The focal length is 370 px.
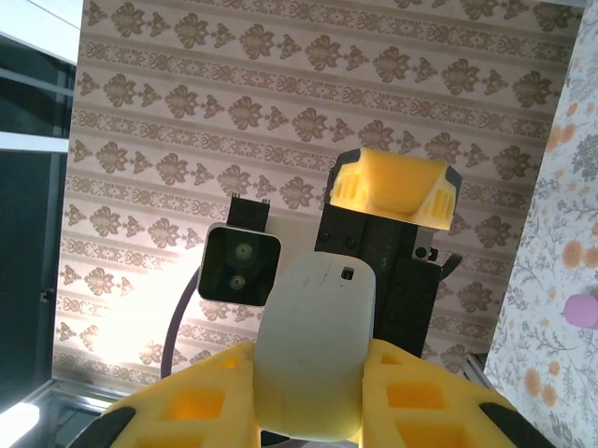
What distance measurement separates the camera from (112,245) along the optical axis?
2.661ft

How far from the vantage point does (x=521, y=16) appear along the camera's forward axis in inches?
26.65

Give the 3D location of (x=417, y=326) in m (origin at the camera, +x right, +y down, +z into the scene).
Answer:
(0.061, 0.054, 0.192)

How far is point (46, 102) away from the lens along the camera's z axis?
8.526ft

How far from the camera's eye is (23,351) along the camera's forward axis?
2.80 meters

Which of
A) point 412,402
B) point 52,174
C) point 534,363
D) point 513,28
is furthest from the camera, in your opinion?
point 52,174

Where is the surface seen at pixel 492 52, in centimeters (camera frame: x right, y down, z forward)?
(36.6, -32.8, 69.1)

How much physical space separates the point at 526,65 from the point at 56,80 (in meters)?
3.07

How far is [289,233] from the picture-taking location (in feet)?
0.69

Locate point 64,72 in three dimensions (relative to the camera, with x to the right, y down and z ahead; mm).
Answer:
(-1765, -1129, 2687)

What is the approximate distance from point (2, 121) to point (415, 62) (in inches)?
107.40

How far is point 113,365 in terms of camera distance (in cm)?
85.3

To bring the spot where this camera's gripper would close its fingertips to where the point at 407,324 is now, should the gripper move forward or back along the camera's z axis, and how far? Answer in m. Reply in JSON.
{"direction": "forward", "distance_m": 0.099}

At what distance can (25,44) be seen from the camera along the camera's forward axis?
216.3cm

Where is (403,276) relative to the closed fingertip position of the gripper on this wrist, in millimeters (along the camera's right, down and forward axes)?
(52, -8, 100)

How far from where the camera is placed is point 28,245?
8.890 ft

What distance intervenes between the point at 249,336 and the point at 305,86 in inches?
21.56

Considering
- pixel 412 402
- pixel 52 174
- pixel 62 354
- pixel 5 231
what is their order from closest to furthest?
pixel 412 402, pixel 62 354, pixel 5 231, pixel 52 174

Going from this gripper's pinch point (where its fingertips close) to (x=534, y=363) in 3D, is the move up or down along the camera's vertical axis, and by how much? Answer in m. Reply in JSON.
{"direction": "down", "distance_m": 0.178}

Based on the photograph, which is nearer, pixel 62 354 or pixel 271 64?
pixel 271 64

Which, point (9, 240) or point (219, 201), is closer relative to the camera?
point (219, 201)

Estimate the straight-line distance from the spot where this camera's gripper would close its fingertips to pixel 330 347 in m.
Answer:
0.02

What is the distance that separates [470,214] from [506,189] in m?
0.08

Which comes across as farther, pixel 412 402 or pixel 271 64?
pixel 271 64

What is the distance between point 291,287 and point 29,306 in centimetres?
349.6

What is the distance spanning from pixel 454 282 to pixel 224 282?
0.67 metres

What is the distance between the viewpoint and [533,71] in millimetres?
688
